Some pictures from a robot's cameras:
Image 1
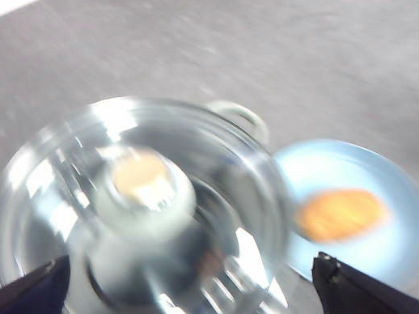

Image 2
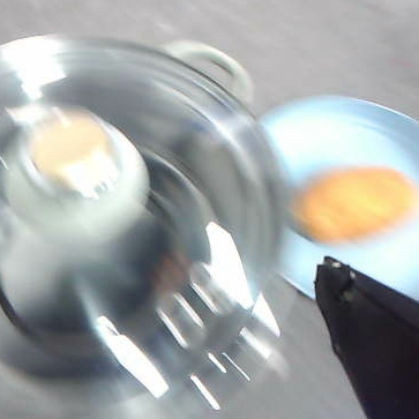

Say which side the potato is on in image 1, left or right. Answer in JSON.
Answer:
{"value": "right"}
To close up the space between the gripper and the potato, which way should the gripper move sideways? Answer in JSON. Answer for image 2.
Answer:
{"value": "right"}
